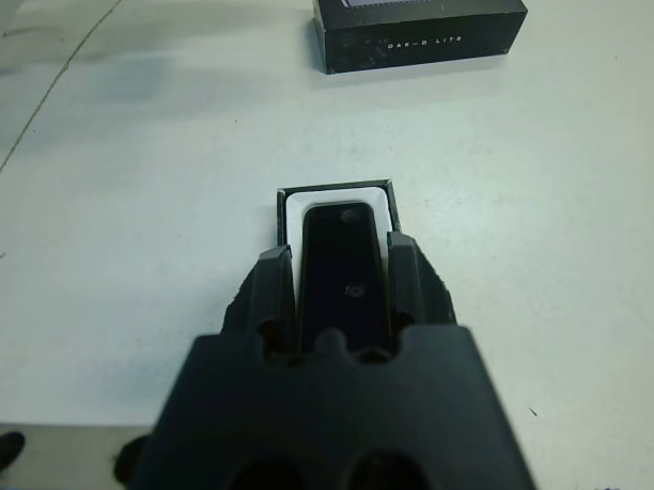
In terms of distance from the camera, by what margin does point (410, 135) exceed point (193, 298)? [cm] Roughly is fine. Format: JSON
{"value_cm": 3}

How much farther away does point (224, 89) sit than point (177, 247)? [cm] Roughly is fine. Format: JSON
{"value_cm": 4}

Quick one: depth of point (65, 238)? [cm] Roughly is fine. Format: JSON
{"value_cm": 16}

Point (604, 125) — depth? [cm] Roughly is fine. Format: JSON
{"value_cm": 17}

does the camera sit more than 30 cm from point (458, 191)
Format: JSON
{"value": false}

